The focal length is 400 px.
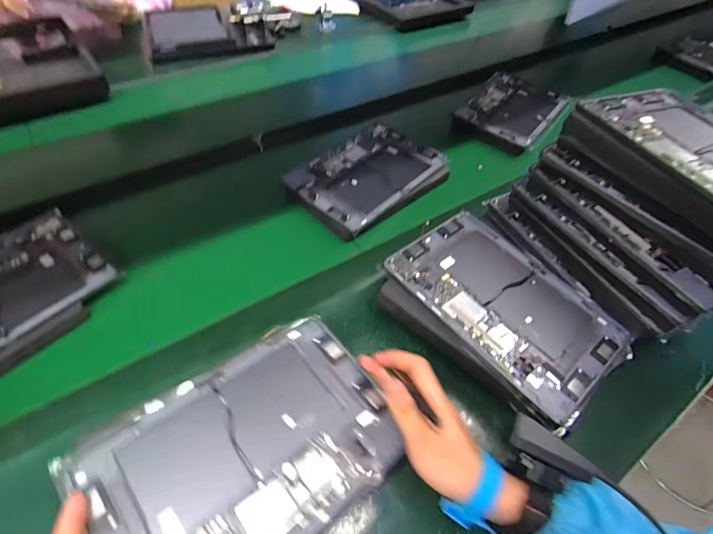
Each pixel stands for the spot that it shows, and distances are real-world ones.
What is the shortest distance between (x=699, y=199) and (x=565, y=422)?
0.249 meters

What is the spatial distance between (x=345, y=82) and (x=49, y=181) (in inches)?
39.23

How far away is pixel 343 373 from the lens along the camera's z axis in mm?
413

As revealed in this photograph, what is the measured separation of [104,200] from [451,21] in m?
1.077

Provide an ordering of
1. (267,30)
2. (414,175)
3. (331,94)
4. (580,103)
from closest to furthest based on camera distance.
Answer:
(580,103)
(414,175)
(267,30)
(331,94)

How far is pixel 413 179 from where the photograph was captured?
2.170 feet

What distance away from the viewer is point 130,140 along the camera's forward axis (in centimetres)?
120.7

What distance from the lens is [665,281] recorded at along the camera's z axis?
429 millimetres

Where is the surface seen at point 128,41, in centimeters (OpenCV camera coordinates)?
(-60.3, -59.7, 105.9)

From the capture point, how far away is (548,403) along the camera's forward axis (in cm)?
39.8

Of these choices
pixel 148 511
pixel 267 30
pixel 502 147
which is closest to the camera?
pixel 148 511

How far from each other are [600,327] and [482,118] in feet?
1.606

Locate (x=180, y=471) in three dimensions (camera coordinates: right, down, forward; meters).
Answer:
(-0.146, 0.169, 0.331)

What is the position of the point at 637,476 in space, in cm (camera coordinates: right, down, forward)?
(79.2, 59.1, 112.7)

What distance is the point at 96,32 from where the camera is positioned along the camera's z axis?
42.72 inches

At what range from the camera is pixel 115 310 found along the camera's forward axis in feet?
1.630

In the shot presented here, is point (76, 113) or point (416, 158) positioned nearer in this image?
point (416, 158)

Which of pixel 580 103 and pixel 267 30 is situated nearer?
pixel 580 103

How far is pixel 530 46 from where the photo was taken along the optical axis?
4.451ft

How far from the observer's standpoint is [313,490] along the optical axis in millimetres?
337

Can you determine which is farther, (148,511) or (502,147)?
(502,147)

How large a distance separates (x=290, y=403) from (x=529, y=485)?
0.710ft

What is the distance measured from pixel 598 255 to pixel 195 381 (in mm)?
475
